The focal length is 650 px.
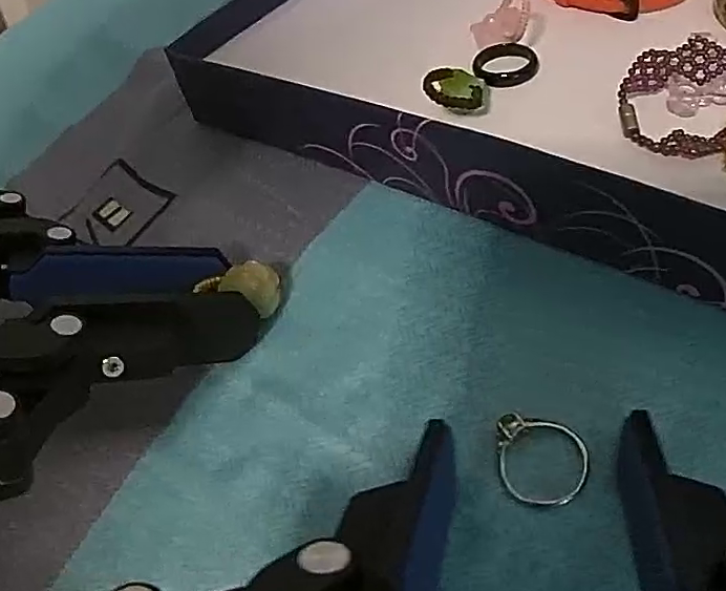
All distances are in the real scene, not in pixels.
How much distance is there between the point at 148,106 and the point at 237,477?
0.180m

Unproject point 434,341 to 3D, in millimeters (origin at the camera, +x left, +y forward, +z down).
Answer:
(-17, 148, 11)

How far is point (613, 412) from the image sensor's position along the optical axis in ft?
0.408

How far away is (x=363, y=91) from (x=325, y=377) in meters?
0.111

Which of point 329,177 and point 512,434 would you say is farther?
point 329,177

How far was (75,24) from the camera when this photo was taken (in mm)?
369

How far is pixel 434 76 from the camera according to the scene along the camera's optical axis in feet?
0.633

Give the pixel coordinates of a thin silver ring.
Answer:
[542, 461]

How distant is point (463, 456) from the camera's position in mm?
129

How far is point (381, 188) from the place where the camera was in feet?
0.609

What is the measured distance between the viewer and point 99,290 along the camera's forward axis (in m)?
0.155

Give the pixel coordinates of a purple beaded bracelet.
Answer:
[724, 100]

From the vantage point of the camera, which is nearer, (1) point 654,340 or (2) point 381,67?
(1) point 654,340

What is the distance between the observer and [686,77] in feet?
0.556

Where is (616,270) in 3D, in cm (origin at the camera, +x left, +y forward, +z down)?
(-6.0, 14.5, -0.6)

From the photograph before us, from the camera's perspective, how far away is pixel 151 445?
153 millimetres

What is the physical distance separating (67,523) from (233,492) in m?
0.050

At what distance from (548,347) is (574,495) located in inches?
1.40

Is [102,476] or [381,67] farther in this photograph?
[381,67]
